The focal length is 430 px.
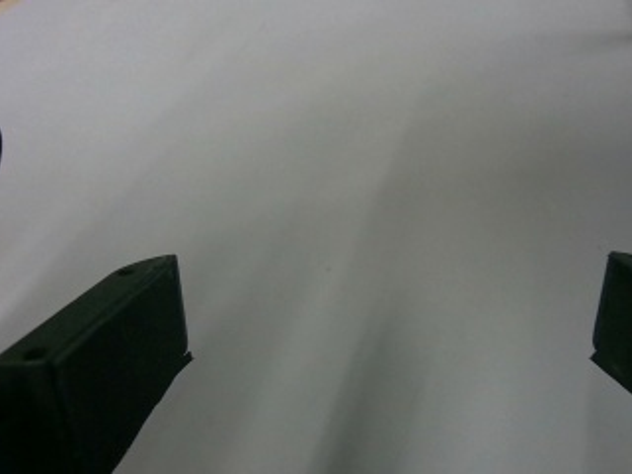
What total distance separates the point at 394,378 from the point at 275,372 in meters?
0.05

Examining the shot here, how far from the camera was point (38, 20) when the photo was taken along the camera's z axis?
14.80 inches

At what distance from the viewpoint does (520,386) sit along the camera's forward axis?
0.16 metres

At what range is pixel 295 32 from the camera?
1.111 ft

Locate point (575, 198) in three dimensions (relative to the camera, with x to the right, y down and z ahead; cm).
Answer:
(13.8, -2.0, 21.5)

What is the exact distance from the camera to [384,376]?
0.560 feet

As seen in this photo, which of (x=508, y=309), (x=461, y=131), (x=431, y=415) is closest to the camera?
(x=431, y=415)

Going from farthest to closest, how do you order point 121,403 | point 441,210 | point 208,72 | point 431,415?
point 208,72
point 441,210
point 431,415
point 121,403

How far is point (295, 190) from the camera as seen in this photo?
237 millimetres

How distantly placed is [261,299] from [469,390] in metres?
0.10

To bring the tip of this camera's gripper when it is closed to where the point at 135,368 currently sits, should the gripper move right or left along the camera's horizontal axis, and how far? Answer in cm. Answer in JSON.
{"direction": "left", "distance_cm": 5.2}

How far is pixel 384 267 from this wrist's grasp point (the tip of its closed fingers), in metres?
0.09

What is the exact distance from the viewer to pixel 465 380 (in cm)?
16.6

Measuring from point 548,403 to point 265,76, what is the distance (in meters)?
0.26

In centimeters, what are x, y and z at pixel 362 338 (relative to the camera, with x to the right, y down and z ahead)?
(2.0, 4.3, 18.1)

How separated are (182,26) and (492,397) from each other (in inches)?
13.83

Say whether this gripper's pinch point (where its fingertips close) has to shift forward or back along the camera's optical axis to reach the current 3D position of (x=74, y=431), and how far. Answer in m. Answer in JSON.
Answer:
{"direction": "back", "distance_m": 0.047}

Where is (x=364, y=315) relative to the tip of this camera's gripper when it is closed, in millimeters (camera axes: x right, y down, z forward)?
(1, 27, 76)

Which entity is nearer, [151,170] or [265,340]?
[265,340]

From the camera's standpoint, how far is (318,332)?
18.5 cm

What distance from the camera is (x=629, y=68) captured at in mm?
276

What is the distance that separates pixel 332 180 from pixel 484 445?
0.486ft

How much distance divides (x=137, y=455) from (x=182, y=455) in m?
0.02

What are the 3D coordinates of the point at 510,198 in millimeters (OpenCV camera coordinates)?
(103, -20, 219)

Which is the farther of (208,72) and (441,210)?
(208,72)

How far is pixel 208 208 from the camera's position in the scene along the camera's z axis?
23.4 centimetres

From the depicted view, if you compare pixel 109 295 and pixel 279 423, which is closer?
pixel 109 295
